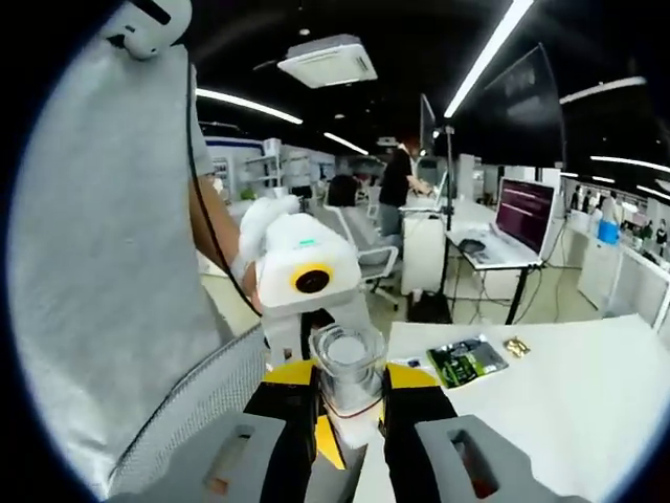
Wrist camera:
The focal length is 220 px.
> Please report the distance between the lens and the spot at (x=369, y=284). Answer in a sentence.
The spot at (x=369, y=284) is at a depth of 72.2 in.
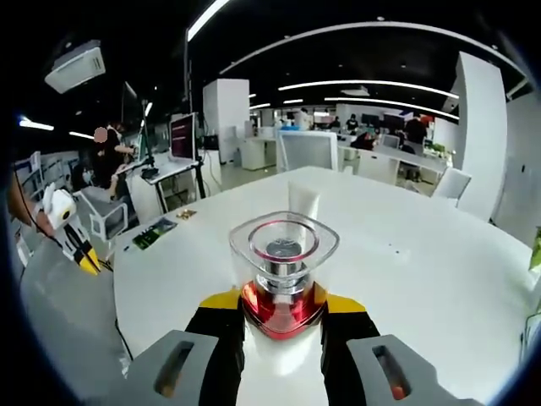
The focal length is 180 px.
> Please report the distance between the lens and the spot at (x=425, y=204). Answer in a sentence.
The spot at (x=425, y=204) is at a depth of 24.5 in.
